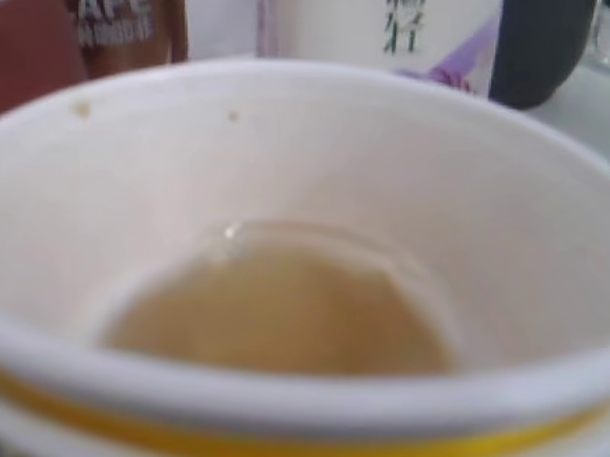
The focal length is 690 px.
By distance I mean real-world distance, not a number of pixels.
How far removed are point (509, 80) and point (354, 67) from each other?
0.137 meters

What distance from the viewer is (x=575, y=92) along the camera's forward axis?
1.001 feet

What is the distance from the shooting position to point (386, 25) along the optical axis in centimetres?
15.5

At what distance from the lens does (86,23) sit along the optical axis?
0.213 m

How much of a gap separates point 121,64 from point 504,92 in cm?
14.9

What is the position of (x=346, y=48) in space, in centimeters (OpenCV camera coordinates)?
(0.9, -4.1, 15.6)

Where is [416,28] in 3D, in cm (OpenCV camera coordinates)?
(2.5, -4.5, 15.7)

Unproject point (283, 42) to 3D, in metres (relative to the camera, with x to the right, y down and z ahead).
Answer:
(-0.005, -0.044, 0.161)

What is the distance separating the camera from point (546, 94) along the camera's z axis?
0.292m

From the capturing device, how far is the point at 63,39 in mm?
136

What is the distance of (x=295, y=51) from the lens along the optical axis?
6.28 inches

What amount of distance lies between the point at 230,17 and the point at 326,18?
0.660 ft

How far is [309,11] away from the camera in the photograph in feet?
0.504

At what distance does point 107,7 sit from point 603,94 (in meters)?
0.210

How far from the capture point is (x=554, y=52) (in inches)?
11.12

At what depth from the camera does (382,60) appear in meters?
0.159

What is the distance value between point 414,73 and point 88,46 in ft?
0.367
